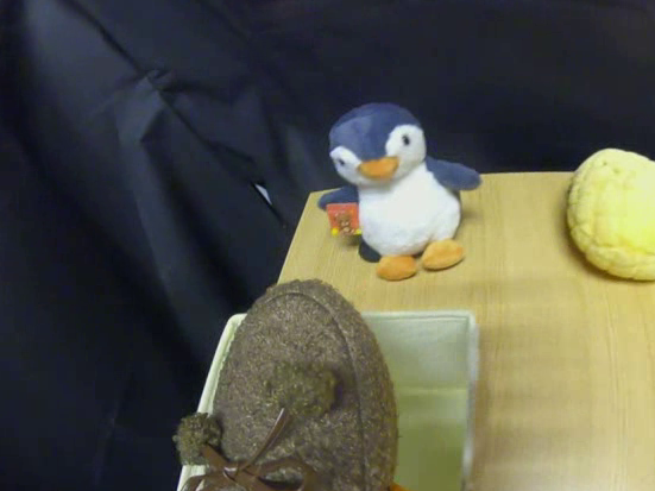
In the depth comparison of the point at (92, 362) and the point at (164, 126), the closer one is the point at (92, 362).
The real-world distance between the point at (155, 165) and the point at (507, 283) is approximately 688 millimetres.
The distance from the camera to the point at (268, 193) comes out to 887 millimetres.
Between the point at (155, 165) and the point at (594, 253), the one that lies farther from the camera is the point at (155, 165).
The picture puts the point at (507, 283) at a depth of 419 millimetres.
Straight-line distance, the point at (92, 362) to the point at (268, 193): 551 millimetres.
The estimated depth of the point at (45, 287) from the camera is 556 millimetres.
